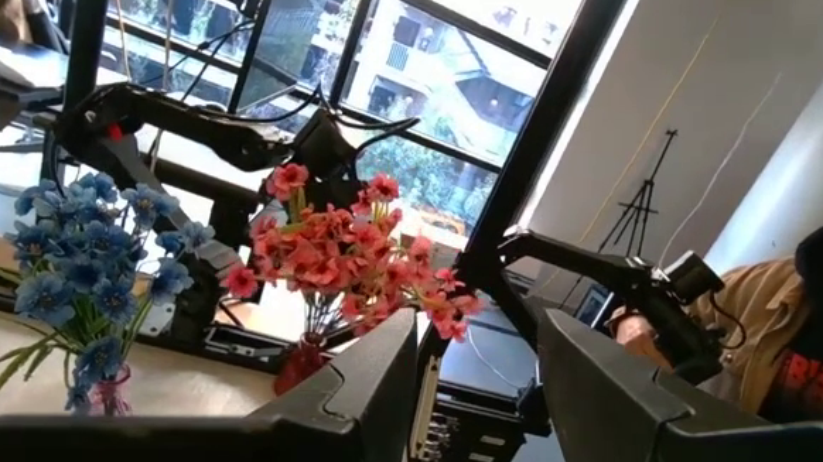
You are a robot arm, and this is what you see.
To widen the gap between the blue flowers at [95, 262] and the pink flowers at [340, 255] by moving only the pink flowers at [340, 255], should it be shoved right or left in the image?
right
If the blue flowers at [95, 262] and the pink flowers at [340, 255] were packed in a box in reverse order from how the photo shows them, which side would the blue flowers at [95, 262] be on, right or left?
right
